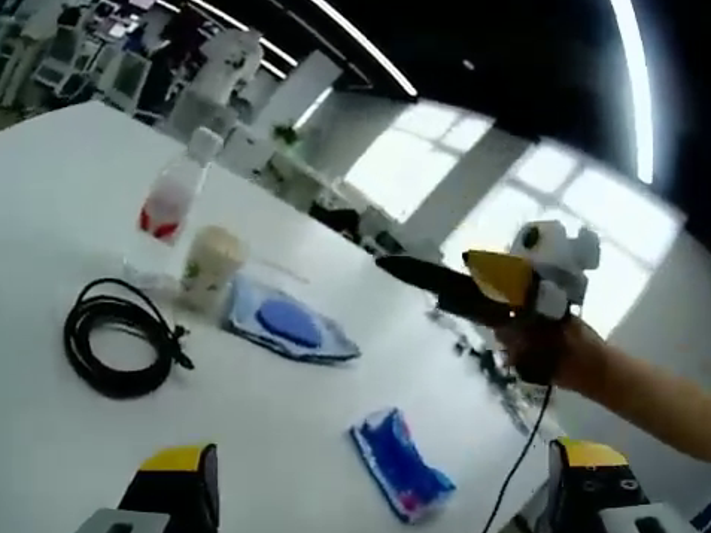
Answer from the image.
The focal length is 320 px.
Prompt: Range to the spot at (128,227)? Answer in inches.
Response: approx. 14.2 inches

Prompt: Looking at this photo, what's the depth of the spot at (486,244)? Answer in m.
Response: approx. 2.734 metres

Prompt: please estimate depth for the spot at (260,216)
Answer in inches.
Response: approx. 32.0 inches

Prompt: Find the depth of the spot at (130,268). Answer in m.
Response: approx. 0.281 metres

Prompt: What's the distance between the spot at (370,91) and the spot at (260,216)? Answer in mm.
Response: approx. 5780 millimetres

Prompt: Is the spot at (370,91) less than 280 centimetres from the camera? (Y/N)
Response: N

